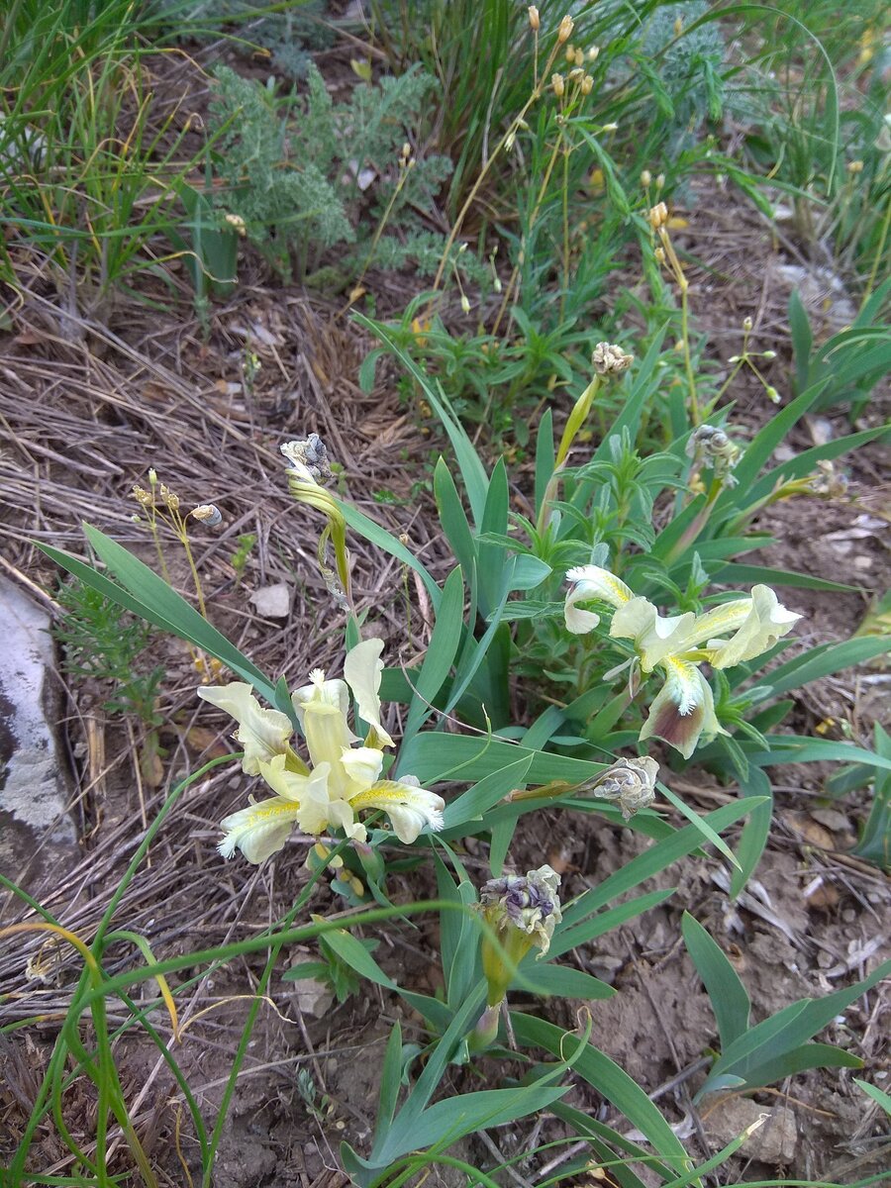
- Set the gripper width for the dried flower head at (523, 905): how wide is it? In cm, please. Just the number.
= 2.0
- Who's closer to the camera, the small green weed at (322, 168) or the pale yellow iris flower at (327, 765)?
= pale yellow iris flower
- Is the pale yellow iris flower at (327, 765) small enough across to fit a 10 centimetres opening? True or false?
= true
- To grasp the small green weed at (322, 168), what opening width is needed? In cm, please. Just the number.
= 9.7
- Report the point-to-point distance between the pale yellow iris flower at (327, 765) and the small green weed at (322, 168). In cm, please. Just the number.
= 31.2
